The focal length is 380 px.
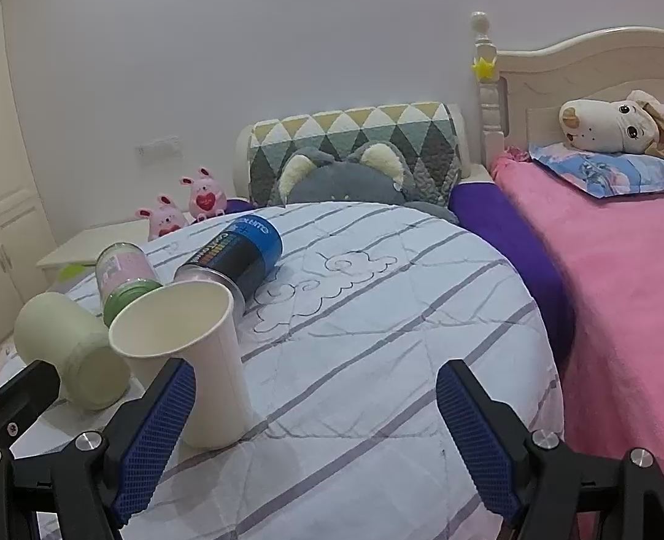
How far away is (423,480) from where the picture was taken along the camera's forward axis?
0.168 m

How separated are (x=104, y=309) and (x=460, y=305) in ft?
0.970

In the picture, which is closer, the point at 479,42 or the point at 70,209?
the point at 479,42

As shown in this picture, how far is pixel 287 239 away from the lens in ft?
1.547

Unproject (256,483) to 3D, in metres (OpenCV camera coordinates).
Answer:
(-0.040, 0.115, 0.179)

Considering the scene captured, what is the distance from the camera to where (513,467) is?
0.065 metres

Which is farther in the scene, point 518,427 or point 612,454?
point 612,454

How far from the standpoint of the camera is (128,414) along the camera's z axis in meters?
0.078

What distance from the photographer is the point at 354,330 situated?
0.948 ft

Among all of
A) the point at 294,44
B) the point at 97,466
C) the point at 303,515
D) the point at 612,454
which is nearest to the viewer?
the point at 97,466

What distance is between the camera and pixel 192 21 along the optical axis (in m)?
1.111

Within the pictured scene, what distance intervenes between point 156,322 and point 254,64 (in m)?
1.238

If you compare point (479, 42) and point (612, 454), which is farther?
point (479, 42)

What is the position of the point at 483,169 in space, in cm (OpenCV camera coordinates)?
(48.2, -31.4, 110.7)

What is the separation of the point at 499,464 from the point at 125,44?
1.706 meters

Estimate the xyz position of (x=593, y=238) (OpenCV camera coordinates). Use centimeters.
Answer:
(53.7, -6.3, 64.3)

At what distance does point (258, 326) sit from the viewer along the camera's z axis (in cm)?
31.7

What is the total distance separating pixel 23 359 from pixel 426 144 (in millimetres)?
1076

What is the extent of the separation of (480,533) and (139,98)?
5.443 ft

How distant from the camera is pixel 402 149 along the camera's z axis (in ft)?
3.490

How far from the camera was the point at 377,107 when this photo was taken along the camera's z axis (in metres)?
1.162

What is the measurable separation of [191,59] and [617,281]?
1458 mm

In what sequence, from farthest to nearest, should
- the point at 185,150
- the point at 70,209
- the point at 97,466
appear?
the point at 70,209, the point at 185,150, the point at 97,466
